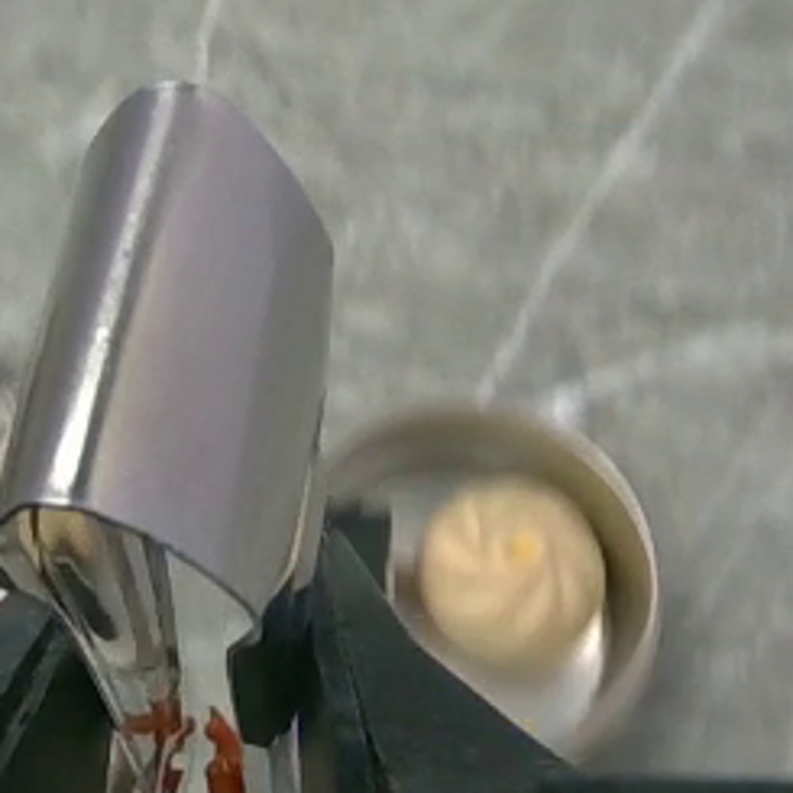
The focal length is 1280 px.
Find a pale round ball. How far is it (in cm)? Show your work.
Location: (509, 571)
Edges: (443, 504), (578, 639)
Apparent size = √((578 − 443)² + (639 − 504)²) = 191 px
True size ≈ 5.7 cm
Depth = focal length × true size ÷ apparent size = 1280 × 5.7 ÷ 191 = 38.2 cm
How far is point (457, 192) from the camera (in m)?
0.502
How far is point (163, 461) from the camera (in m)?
0.111
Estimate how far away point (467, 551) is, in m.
0.386
